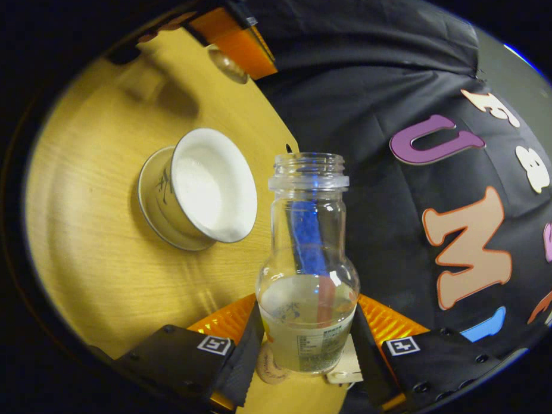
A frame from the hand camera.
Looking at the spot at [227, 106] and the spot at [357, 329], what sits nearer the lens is the spot at [357, 329].
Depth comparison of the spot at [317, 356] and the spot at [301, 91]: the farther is the spot at [301, 91].
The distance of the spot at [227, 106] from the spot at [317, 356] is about 45.0 cm.
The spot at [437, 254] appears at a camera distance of 36.9 cm.
